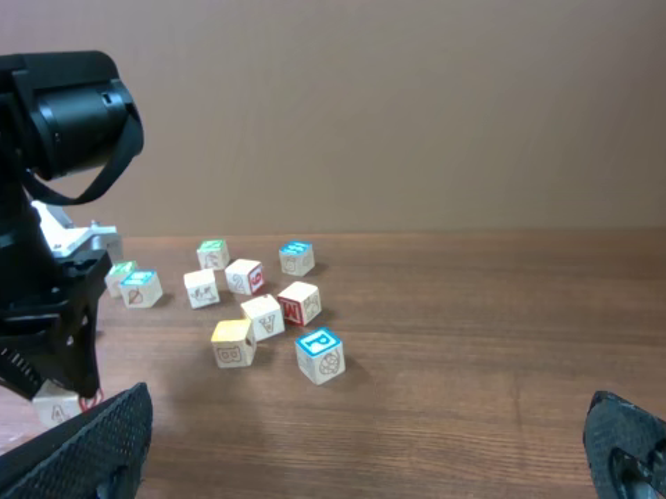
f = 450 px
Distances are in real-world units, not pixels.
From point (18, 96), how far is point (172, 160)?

roughly 40.9 cm

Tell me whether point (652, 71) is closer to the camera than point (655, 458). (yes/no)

no

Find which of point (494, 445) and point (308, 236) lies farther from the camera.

point (308, 236)

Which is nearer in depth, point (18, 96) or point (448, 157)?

point (18, 96)

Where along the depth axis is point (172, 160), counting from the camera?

roughly 64.9 cm

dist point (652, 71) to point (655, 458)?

roughly 57.1 cm

